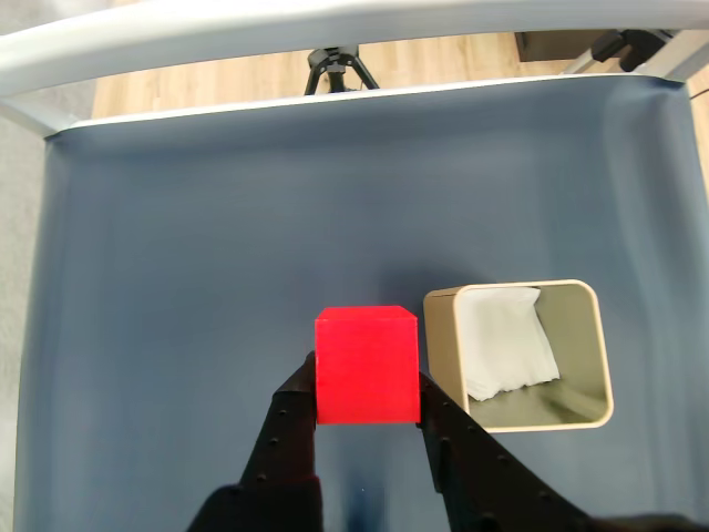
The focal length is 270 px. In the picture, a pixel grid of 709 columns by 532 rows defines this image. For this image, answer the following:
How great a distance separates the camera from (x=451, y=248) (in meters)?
0.206

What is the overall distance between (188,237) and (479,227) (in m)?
0.222

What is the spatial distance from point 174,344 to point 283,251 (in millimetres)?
104

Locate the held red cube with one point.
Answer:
[366,366]

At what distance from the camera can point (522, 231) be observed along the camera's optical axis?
20.6 centimetres

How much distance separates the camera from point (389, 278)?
8.03 inches

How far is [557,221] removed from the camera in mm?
207

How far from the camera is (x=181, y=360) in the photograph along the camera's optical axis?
0.199 metres

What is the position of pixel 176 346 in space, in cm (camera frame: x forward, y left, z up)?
(20.1, 12.5, -5.9)

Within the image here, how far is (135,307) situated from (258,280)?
0.309ft

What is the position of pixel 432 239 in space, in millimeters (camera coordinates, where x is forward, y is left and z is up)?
(207, -65, 19)

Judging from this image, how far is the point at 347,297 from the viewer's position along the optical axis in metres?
0.203

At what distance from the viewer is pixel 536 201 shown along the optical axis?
20.9 cm

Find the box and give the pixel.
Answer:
[598, 354]

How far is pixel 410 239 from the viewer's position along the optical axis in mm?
207

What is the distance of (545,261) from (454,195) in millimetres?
83
